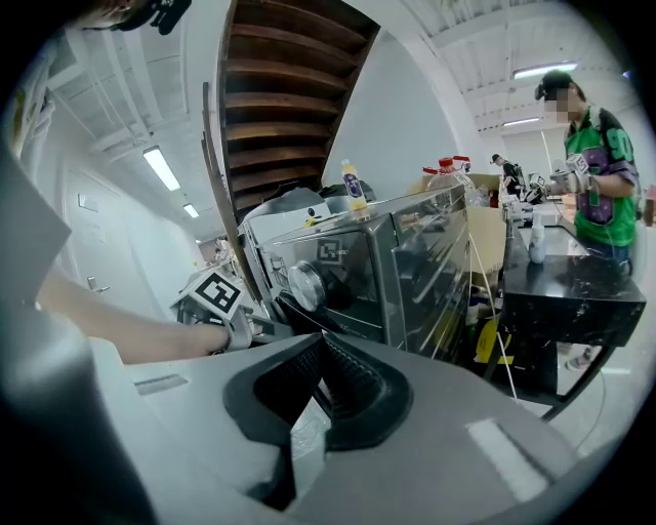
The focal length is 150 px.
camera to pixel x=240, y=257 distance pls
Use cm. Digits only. 166.1
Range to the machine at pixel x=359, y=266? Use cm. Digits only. 12.4
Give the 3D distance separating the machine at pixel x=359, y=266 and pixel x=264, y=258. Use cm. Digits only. 30.1
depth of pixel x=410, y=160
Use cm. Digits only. 103.9
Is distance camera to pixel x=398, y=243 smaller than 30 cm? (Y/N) Y
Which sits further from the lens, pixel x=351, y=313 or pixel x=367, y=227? pixel x=351, y=313
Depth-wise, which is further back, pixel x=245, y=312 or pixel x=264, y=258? pixel x=264, y=258
